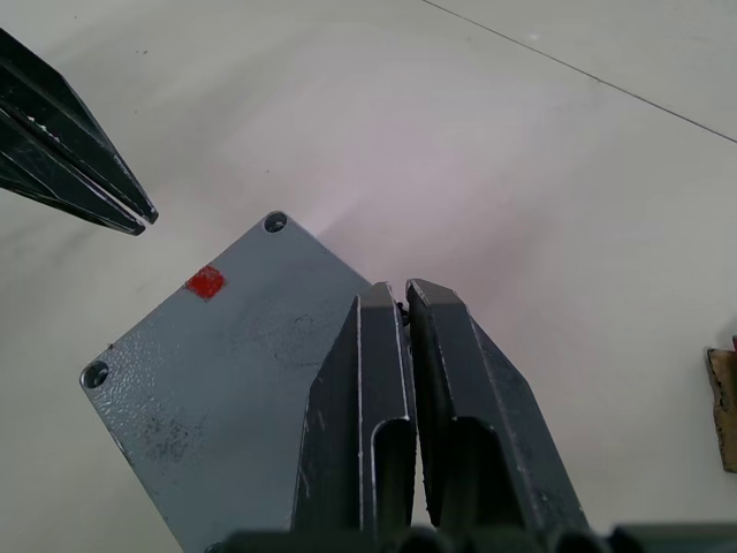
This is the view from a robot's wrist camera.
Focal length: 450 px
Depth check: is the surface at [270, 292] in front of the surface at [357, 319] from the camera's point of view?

No.

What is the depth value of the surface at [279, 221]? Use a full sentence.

The image puts the surface at [279, 221] at a depth of 14.4 centimeters.

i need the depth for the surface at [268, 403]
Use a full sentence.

Measured from the camera, the surface at [268, 403] is 11.5 centimeters away.

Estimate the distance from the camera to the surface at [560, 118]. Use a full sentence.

The surface at [560, 118] lies at roughly 21.1 centimeters from the camera.

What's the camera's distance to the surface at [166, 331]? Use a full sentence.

Measured from the camera, the surface at [166, 331] is 12.4 centimeters away.

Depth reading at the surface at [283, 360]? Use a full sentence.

In camera coordinates, the surface at [283, 360] has a depth of 12.0 centimeters.

